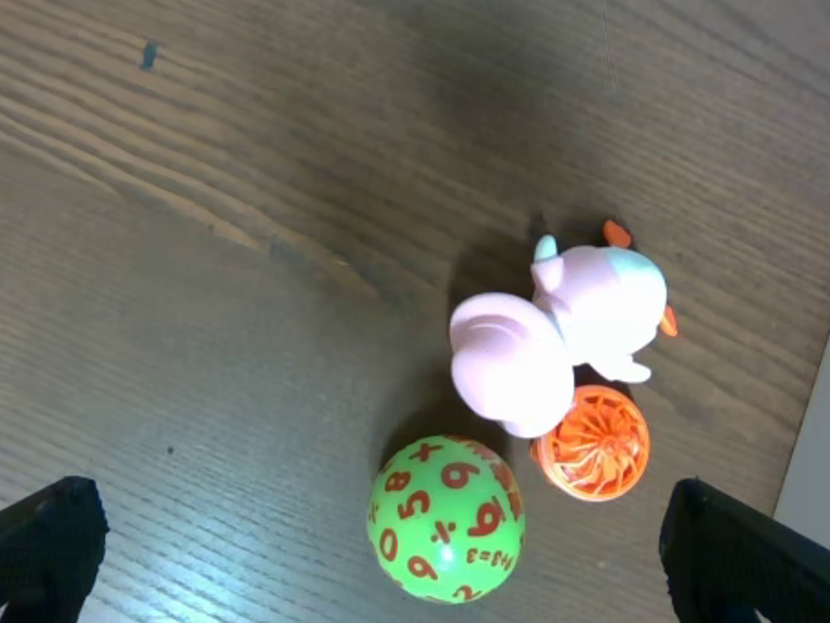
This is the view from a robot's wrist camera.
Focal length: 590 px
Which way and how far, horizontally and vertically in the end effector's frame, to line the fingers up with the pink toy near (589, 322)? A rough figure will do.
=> Right: 10 cm; down: 5 cm
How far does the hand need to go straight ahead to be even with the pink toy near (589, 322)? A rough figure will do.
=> 16 cm
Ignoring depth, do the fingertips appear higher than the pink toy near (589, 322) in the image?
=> No
